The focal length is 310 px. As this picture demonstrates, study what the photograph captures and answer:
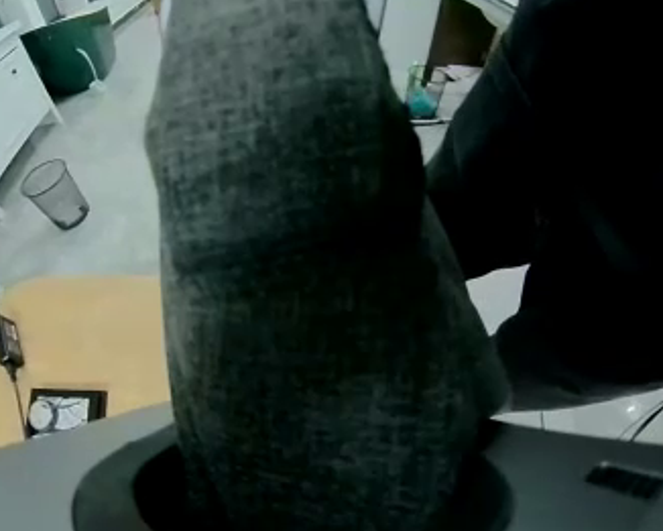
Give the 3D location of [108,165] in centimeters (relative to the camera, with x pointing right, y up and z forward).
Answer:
(-116.2, 52.4, 130.8)

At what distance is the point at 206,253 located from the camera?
60mm

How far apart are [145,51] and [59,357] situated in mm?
2933

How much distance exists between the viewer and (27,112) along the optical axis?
1173mm

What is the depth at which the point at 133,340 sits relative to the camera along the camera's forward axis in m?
0.492

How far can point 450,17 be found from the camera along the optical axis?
1.361 meters

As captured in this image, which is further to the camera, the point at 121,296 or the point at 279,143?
the point at 121,296

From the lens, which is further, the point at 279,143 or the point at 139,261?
the point at 139,261

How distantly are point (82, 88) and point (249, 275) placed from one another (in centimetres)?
280.3

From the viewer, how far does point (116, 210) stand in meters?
1.161

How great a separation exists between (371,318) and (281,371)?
2.1cm

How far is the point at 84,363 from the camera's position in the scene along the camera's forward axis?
45.1 cm

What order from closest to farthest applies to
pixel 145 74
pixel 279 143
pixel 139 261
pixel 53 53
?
pixel 279 143 < pixel 139 261 < pixel 53 53 < pixel 145 74

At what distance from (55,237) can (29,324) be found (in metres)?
0.880

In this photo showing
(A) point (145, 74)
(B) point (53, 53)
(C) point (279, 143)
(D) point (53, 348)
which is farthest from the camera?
(A) point (145, 74)

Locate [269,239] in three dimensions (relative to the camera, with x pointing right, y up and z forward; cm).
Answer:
(-1.2, 0.5, 5.9)

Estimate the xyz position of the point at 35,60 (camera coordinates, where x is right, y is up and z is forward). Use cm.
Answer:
(-202.7, 144.3, 127.7)

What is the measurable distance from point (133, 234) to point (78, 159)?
0.792 meters

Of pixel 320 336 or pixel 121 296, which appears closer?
pixel 320 336

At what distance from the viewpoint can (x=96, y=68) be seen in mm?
1661

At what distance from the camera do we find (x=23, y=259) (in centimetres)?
97.7

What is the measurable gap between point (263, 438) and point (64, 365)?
2.084ft

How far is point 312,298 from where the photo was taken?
0.061m
